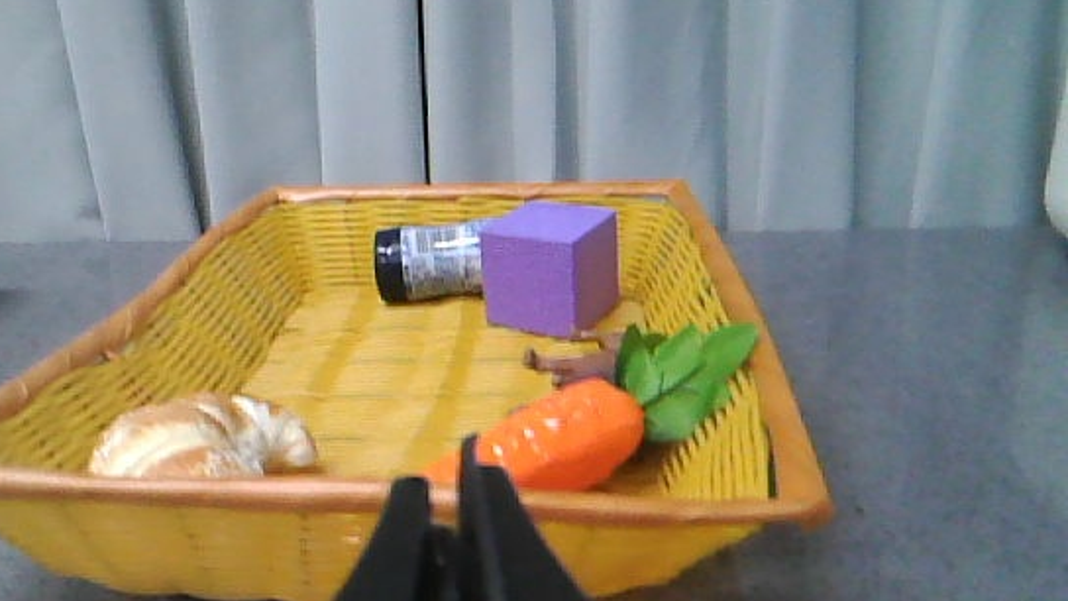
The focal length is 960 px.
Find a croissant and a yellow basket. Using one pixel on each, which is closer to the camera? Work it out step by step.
Croissant: pixel (201, 440), depth ≈ 34.7 cm
Yellow basket: pixel (305, 529), depth ≈ 29.1 cm
Depths: 29.1 < 34.7
Answer: yellow basket
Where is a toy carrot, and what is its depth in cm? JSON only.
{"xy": [578, 429], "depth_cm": 36.2}
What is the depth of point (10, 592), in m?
0.365
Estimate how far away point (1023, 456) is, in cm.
42.0
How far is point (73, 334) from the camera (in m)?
0.613
